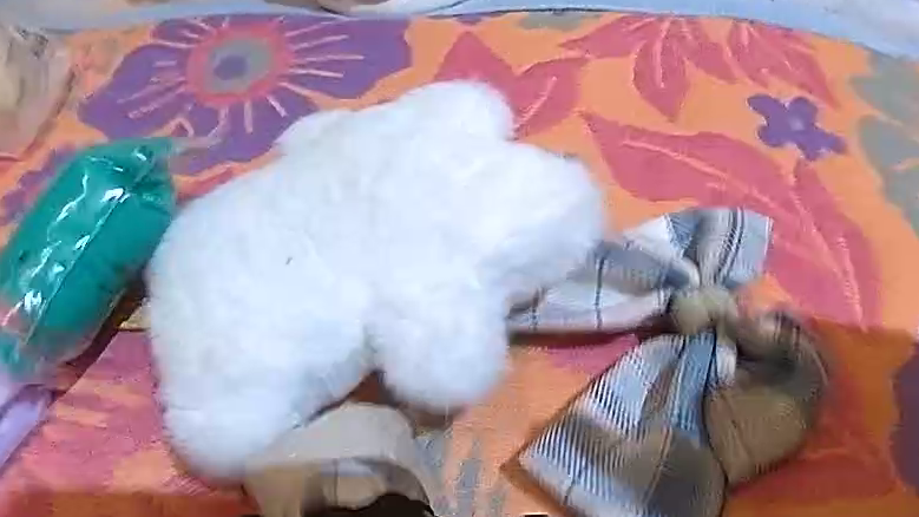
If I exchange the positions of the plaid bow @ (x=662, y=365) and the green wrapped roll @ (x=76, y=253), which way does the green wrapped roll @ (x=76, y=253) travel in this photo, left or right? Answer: right
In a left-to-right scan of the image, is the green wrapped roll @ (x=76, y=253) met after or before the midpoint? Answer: before
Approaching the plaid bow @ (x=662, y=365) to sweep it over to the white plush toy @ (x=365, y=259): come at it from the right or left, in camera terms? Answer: right
